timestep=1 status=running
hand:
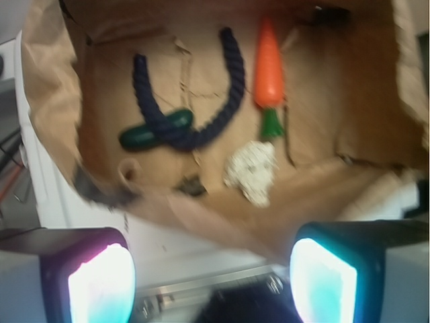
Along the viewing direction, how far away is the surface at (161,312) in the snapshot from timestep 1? roughly 23.9 centimeters
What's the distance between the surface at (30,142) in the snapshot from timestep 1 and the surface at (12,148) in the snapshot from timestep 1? roughly 2.2 centimeters
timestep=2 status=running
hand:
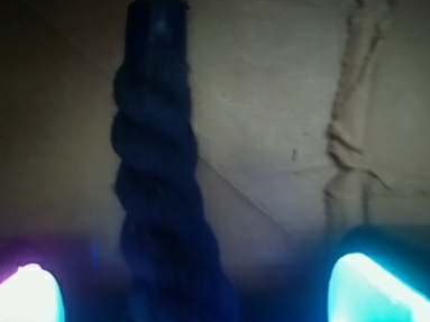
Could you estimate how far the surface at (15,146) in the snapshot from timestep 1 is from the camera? roughly 22.8 centimeters
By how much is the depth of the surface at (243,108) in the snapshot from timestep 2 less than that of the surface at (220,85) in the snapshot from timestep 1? 12.6 centimeters
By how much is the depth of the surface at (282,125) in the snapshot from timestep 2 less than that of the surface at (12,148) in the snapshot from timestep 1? 13.1 centimeters
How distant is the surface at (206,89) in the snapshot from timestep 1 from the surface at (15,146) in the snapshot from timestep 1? roughly 21.6 centimeters
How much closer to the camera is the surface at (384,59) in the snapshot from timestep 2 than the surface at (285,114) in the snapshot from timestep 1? 13.0 centimeters
